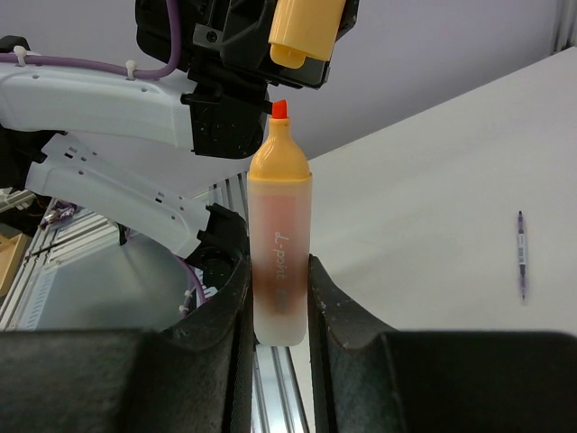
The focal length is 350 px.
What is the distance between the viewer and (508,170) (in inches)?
21.15

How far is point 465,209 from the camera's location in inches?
20.34

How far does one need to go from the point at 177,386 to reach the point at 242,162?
743 mm

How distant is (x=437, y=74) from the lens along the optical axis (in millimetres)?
728

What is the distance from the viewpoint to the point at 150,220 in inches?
16.46

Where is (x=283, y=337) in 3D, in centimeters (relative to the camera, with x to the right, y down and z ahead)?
(-0.1, 5.1, 14.8)

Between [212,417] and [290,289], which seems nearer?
[212,417]

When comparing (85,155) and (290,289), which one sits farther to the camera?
(85,155)

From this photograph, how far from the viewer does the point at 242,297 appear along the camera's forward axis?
0.333ft

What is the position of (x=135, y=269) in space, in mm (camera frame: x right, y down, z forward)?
(-296, 102, 687)

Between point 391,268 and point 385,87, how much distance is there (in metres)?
0.415

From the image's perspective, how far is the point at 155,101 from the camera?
0.981ft

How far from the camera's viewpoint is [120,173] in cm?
40.7

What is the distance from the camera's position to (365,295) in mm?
479

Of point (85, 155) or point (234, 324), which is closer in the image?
point (234, 324)

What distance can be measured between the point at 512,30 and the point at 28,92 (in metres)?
0.828

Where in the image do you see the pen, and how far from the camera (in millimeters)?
(280, 217), 125 millimeters

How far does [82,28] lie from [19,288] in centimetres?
58.1
